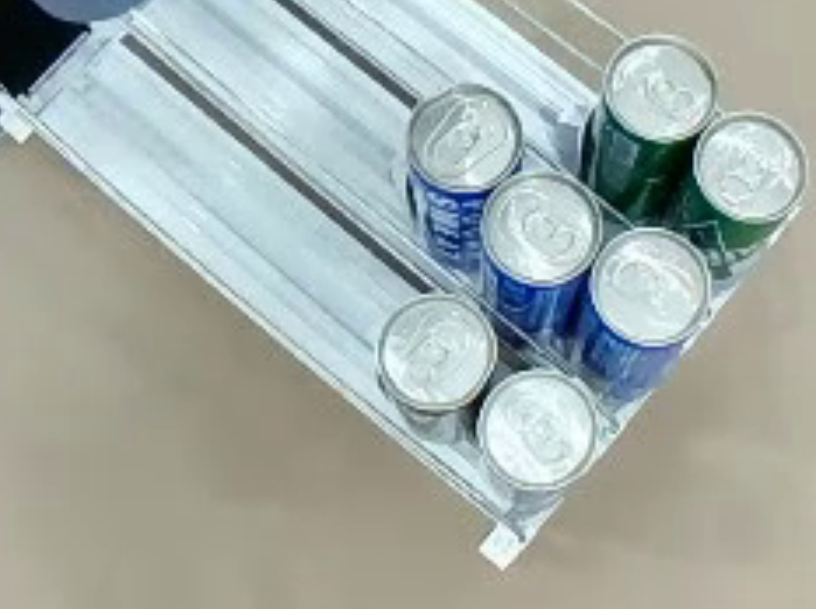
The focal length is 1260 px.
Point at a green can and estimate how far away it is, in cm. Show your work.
Position in the image: (660, 92)
Opposite edges: (601, 103), (692, 148)
Apparent size = sqrt((692 - 601)**2 + (148 - 103)**2) = 102 px
Physical size ~ 4.5 cm
Distance from the camera = focal length * physical size / apparent size = 1260 * 4.5 / 102 = 55.6 cm
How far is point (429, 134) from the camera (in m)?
0.546
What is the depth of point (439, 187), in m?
0.544
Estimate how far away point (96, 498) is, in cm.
64.6
